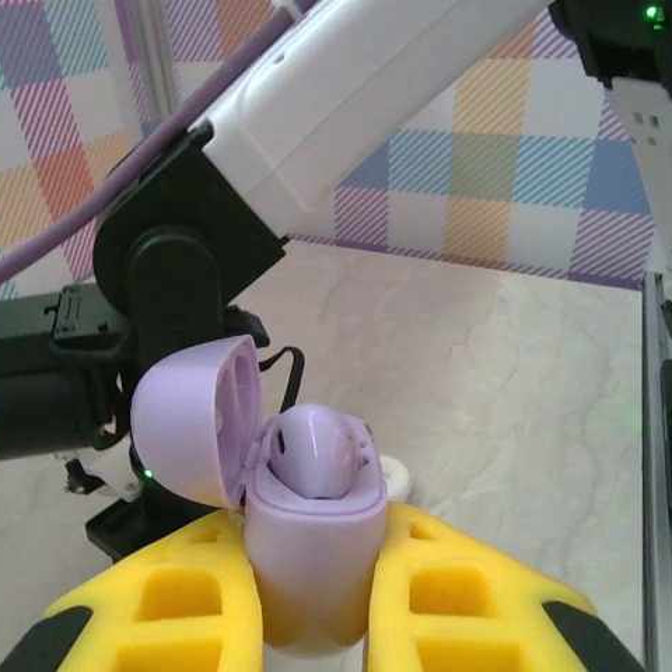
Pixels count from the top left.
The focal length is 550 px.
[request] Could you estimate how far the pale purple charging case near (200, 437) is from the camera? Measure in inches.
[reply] 2.7
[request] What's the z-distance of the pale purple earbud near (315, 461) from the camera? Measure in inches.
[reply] 2.9
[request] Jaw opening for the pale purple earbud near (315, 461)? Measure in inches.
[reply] 0.5
